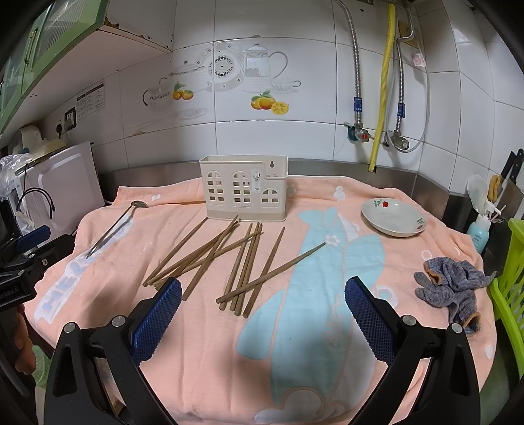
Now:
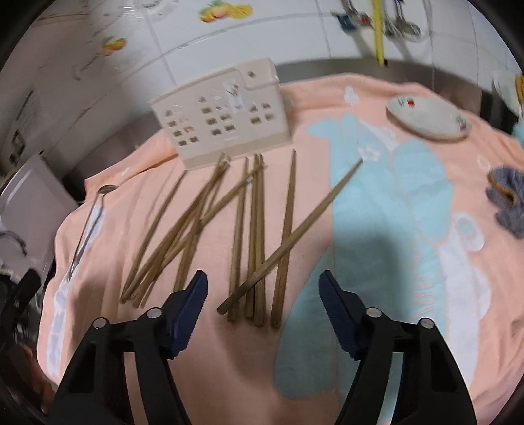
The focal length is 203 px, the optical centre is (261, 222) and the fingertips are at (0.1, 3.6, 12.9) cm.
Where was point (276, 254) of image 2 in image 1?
[254, 282]
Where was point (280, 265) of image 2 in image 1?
[255, 288]
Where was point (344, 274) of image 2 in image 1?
[289, 302]
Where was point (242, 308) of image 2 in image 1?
[229, 304]
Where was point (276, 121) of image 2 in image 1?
[278, 204]
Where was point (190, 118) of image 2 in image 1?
[223, 184]
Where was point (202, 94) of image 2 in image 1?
[236, 172]
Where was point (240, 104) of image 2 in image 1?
[258, 187]
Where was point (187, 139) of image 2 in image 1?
[216, 197]
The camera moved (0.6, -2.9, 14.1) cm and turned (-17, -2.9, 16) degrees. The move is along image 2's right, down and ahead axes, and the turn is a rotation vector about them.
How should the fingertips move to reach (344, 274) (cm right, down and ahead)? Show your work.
Match in image 1: (289, 302)
Lens distortion: small
With the camera's turn undone = (289, 302) rotated by (17, 2.9, -16) degrees = (309, 228)
Disparity in y = 228 - 274 = -46 px
Pixels from centre = 228 - 222 = 6 px
Depth = (focal length * move down - pixels from centre * move ahead) / disparity = (203 * (-2.9) - 6 * 14.1) / (-46) = (-588.7 - 84.6) / (-46) = -673.3 / (-46) = 14.6 cm
Right of the camera ≈ 6.5 cm
Down from the camera ≈ 4.1 cm
Offset = (right, down, depth) - fingertips = (6.5, 4.1, 14.6) - (0.1, 3.6, 12.9) = (6.4, 0.5, 1.7) cm
Between the fingers? no
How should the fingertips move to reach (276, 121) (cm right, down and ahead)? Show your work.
Match in image 1: (278, 204)
Lens distortion: too large to triangulate
Estimated depth ≈ 27.2 cm
Right of the camera ≈ 2.2 cm
Down from the camera ≈ -15.0 cm
Offset = (right, down, depth) - fingertips = (2.2, -15.0, 27.2) - (0.1, 3.6, 12.9) = (2.1, -18.6, 14.3) cm
Between the fingers? no
